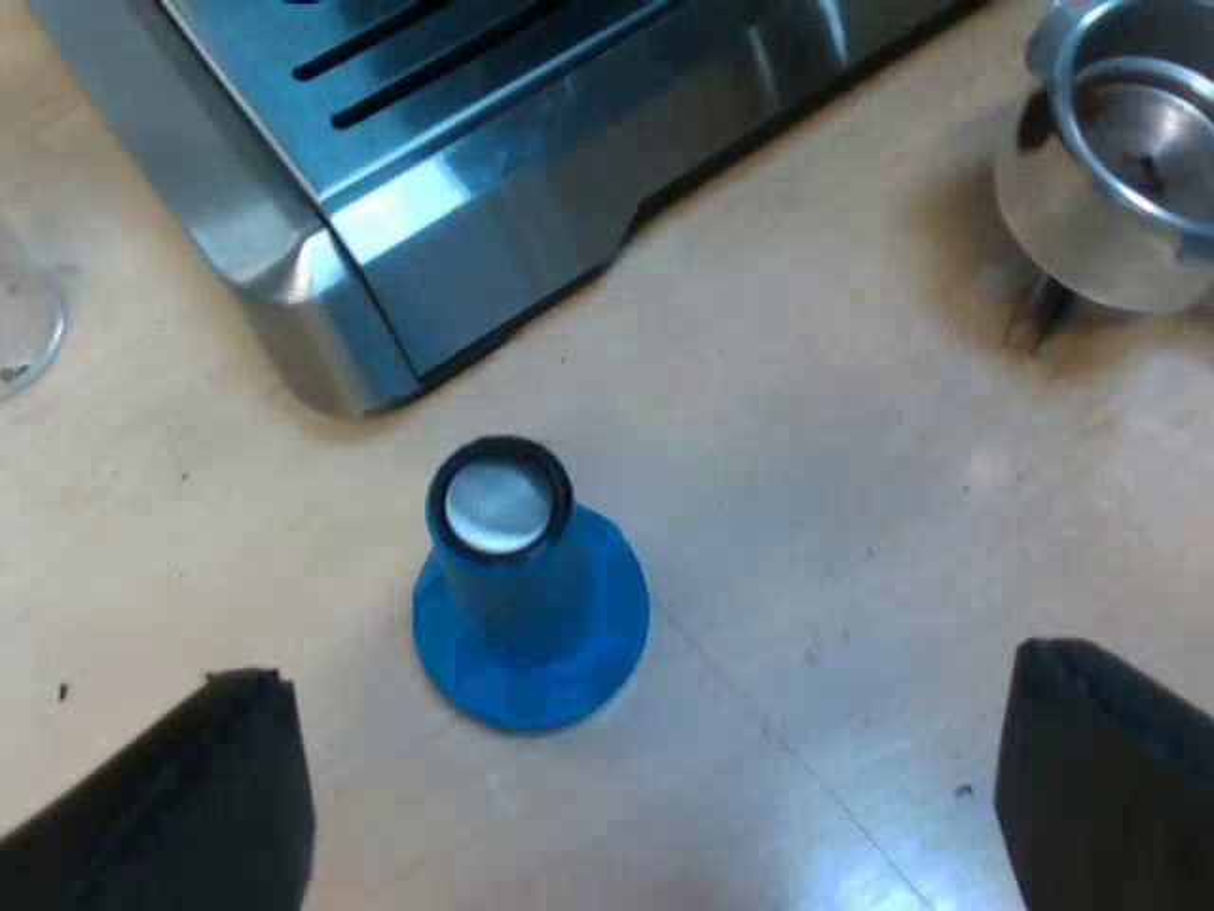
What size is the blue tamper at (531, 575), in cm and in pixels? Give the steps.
Real size ≈ 5.1 cm
Opposite edges: (425, 669), (601, 514)
Apparent size = √((601 − 425)² + (669 − 514)²) = 235 px
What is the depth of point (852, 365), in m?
0.28
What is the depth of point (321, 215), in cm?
23.1
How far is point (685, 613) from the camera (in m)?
0.26
